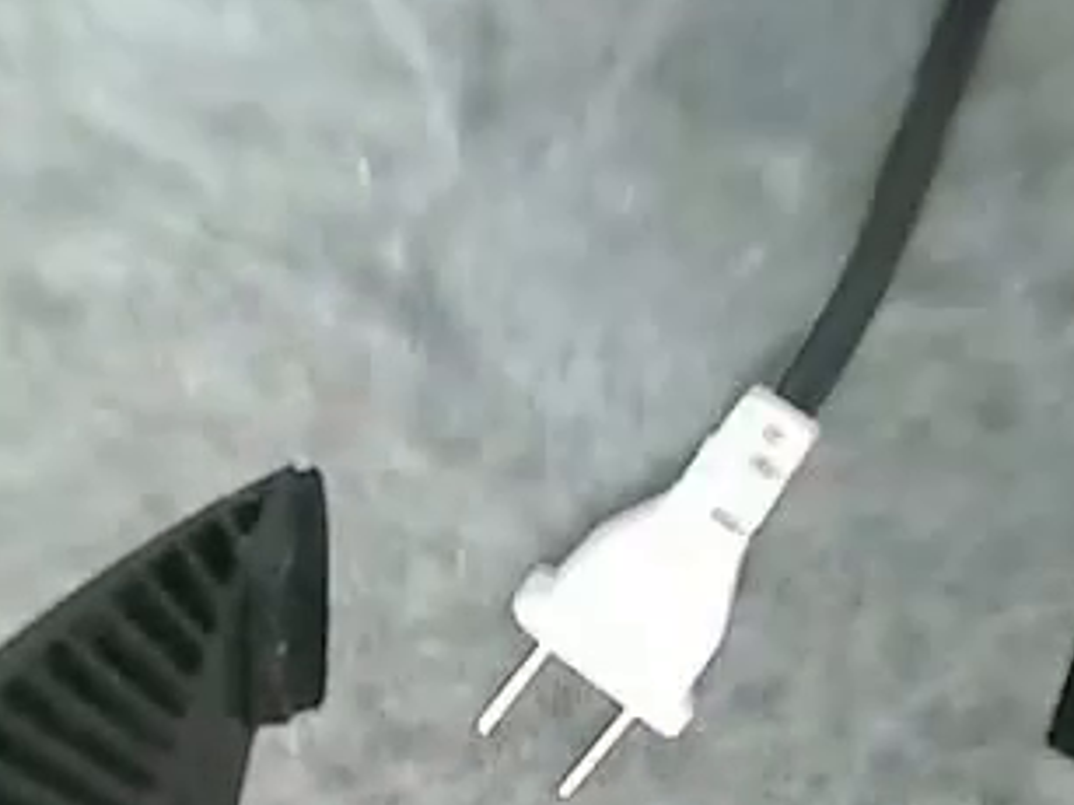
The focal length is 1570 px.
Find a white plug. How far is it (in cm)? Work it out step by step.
Location: (631, 610)
Edges: (576, 554), (727, 620)
Span in the image = √((727 - 576)² + (620 - 554)²) = 165 px
Physical span ≈ 1.9 cm
Depth = focal length · physical span / span in the image = 1570 · 1.9 / 165 = 18.1 cm
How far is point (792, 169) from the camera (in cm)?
18.3
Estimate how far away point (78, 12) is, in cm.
18.9
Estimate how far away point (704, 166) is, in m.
0.184
